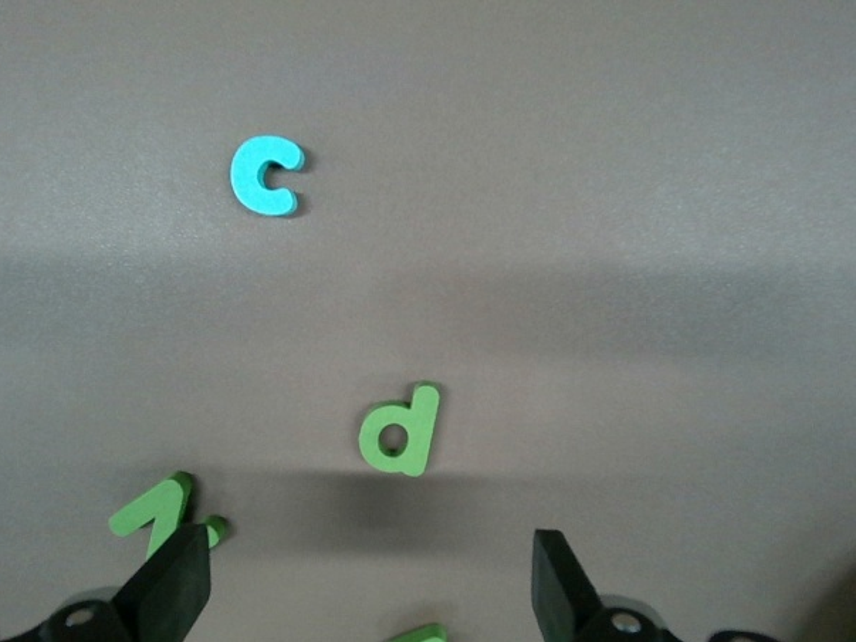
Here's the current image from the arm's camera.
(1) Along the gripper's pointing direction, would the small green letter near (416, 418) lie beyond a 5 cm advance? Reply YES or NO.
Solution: NO
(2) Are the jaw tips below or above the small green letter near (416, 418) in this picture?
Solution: below
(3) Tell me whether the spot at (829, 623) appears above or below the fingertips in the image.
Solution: below
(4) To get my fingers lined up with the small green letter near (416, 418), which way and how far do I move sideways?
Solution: right by 0.014 m
